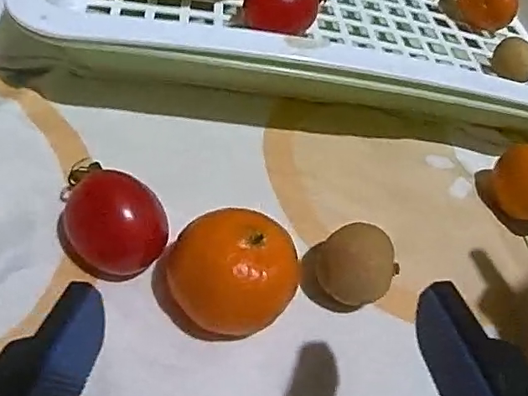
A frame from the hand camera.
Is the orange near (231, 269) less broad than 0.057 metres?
Yes
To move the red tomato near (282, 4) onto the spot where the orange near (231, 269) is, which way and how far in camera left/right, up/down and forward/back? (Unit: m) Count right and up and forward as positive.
-0.02, -0.09, -0.08
